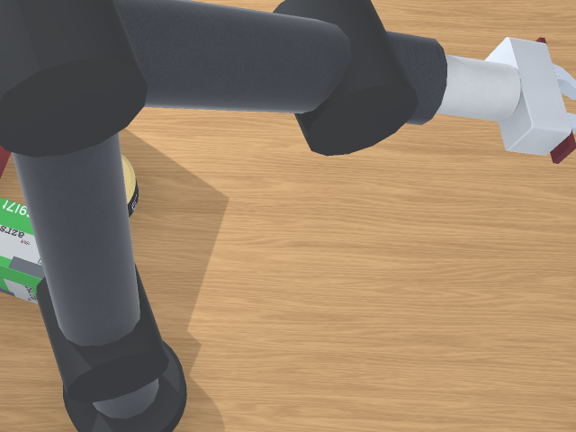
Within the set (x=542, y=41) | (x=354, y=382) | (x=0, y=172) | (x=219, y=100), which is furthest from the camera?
(x=0, y=172)

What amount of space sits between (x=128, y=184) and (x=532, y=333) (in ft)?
1.345

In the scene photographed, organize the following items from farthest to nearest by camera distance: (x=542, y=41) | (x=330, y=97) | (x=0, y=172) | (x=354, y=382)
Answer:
(x=0, y=172) > (x=354, y=382) > (x=542, y=41) > (x=330, y=97)

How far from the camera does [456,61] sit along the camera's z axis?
908 millimetres

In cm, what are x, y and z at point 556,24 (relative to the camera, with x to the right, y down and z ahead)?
(28.6, -20.3, 134.0)

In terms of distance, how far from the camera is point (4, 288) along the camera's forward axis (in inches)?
46.88

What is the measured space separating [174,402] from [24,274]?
0.583 ft

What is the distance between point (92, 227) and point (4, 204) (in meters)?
0.404

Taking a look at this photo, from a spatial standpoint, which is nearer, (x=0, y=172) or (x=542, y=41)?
(x=542, y=41)

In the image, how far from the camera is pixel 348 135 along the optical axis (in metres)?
0.876

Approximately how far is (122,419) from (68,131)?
19.91 inches

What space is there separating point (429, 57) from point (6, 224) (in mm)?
465

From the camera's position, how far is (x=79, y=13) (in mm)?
626

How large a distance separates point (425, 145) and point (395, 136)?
0.103 feet

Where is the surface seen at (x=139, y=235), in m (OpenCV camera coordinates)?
(-0.146, 0.019, 1.231)

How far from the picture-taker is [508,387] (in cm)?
116.0

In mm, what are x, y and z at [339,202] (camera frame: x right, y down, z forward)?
(51, -13, 1246)

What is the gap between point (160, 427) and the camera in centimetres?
111.0

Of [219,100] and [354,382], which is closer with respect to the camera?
[219,100]

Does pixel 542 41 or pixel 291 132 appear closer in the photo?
pixel 542 41

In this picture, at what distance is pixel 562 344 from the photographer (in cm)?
117.8

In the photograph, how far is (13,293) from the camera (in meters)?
1.196

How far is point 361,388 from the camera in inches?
45.67
